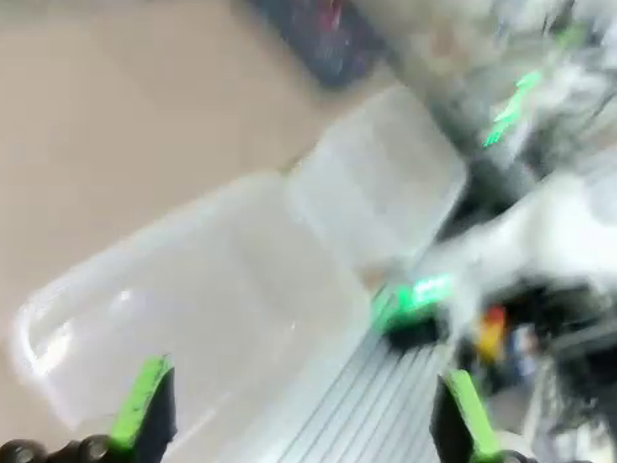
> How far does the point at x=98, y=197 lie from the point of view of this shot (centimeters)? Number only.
55.7
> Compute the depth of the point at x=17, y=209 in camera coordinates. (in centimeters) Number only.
46.8
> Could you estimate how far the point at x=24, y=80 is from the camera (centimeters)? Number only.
56.3
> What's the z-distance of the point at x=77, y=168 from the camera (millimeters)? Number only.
556
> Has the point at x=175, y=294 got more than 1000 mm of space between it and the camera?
no
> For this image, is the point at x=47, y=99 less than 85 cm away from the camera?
yes
